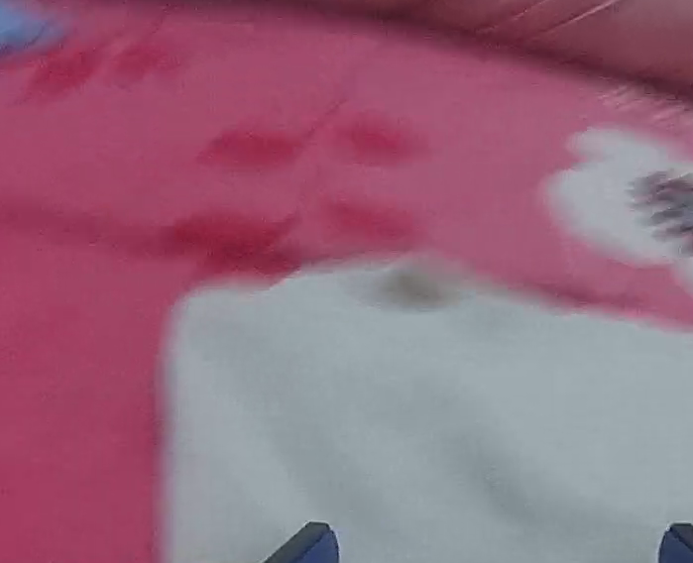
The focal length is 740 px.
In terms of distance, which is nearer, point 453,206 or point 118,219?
point 118,219

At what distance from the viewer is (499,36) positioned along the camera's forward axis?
0.562 metres

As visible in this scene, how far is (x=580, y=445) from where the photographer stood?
192 mm

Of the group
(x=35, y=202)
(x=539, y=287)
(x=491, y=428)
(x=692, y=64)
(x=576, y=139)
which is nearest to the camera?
(x=491, y=428)

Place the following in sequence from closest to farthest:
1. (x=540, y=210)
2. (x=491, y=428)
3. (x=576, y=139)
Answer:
(x=491, y=428)
(x=540, y=210)
(x=576, y=139)

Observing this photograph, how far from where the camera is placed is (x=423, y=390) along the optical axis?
19.7cm

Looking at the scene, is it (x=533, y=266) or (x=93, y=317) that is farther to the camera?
(x=533, y=266)

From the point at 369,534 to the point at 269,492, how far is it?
0.081 ft

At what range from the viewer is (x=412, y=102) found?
17.60 inches

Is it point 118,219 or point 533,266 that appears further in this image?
point 533,266

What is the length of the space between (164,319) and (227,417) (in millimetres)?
60

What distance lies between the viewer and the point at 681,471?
0.629 ft

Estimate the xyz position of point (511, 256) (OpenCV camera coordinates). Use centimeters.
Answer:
(7.3, -1.2, 32.5)

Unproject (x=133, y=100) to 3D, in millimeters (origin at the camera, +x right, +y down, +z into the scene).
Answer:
(-111, -93, 361)

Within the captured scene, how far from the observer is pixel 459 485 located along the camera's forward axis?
0.574 feet

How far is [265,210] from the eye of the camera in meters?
0.303

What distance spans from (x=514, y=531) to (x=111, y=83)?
31.2cm

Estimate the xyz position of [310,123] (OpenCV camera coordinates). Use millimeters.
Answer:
(-21, -84, 390)

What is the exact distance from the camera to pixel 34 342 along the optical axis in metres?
0.203

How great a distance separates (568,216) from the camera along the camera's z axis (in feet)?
1.242

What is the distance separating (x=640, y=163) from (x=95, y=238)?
373mm

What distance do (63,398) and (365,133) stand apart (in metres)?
0.250
